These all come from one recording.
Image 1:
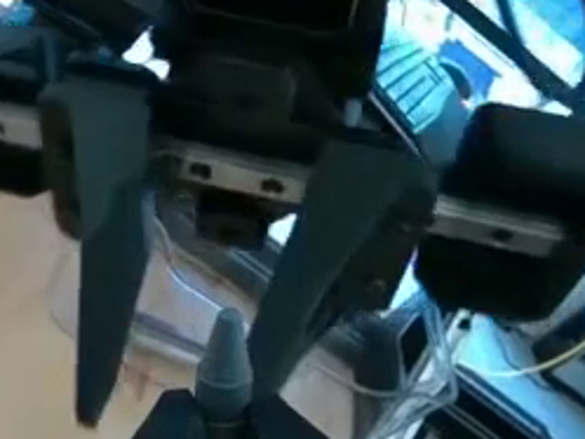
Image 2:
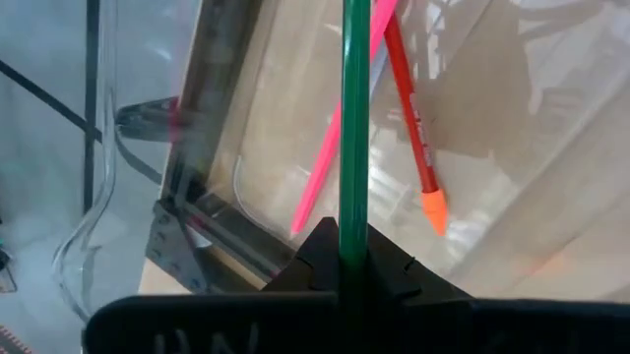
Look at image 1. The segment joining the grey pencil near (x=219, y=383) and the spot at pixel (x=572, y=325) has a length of 3.474 m.
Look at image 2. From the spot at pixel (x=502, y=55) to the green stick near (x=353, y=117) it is 0.096 m.
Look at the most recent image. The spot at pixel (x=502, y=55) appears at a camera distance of 0.133 m.
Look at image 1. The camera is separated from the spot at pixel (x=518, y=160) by 0.187 m.
